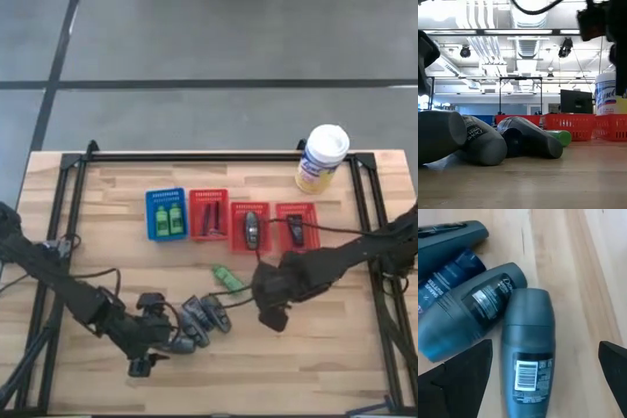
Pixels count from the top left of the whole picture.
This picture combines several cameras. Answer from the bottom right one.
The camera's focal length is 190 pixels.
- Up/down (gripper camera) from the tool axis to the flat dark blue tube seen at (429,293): Up.
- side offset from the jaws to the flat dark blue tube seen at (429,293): 95 mm left.
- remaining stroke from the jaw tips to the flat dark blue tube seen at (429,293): 60 mm.
